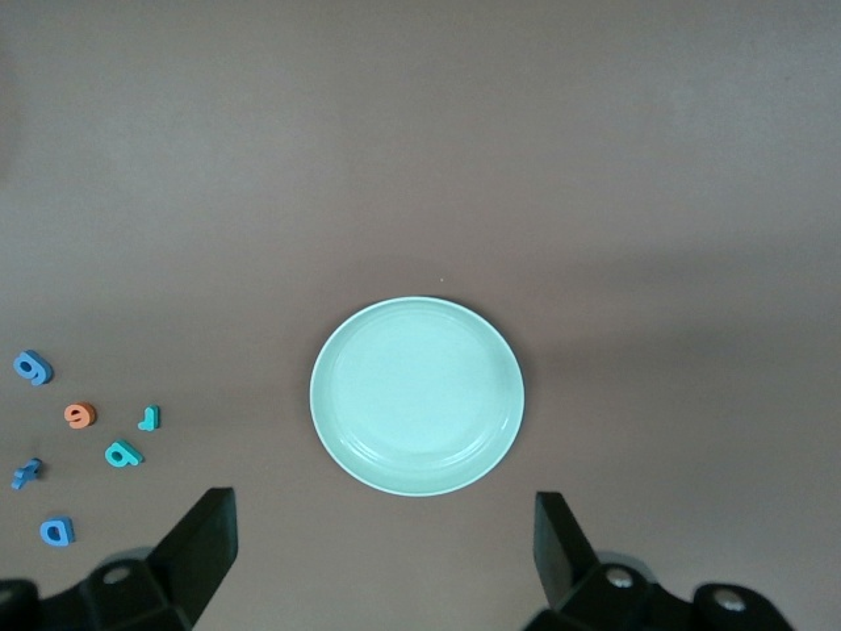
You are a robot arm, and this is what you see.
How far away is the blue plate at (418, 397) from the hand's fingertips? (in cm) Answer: I estimate 33.0cm.
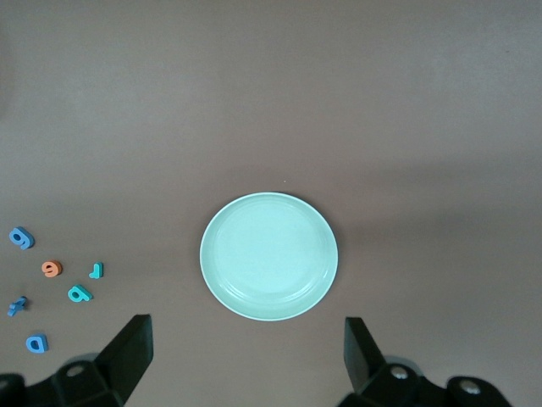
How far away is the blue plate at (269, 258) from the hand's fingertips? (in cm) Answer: I estimate 33.1cm.
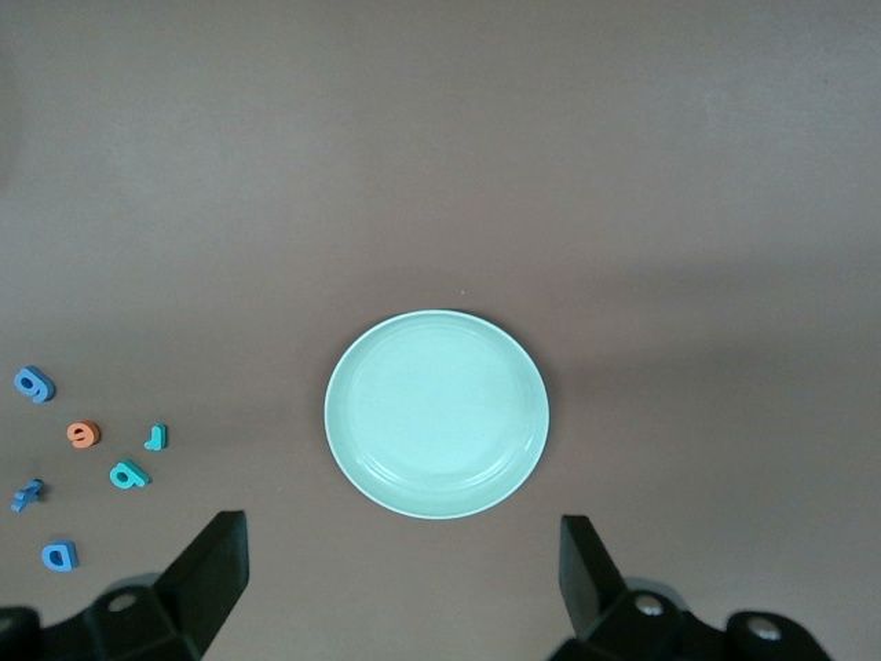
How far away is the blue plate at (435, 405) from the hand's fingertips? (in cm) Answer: I estimate 32.7cm.
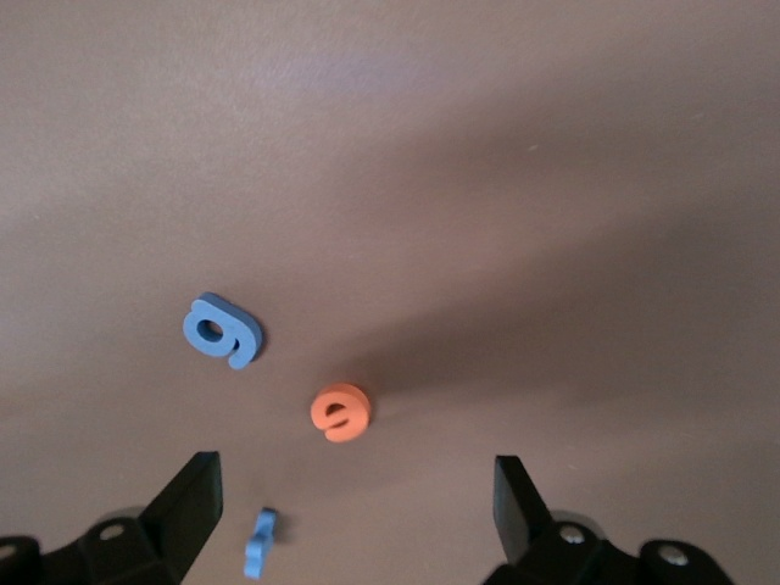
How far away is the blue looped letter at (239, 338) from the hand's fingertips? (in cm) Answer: I estimate 7.8cm.
